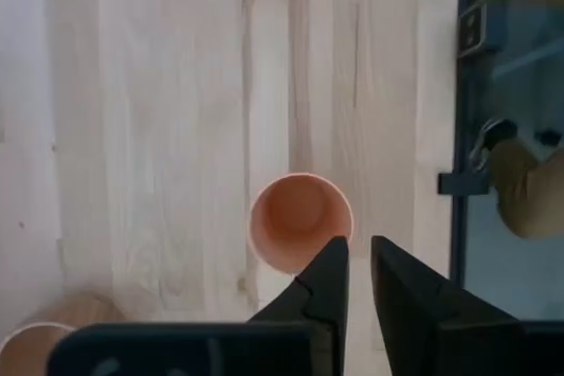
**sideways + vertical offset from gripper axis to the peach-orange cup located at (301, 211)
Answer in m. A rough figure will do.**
Left 0.04 m, then down 0.09 m.

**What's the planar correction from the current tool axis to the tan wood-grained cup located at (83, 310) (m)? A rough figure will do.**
Left 0.24 m, then down 0.16 m.

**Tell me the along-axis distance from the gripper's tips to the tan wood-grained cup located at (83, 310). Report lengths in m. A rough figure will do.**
0.17 m.

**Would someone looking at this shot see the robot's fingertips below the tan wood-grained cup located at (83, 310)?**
No.

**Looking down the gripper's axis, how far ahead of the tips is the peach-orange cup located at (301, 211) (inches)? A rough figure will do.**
10 in.

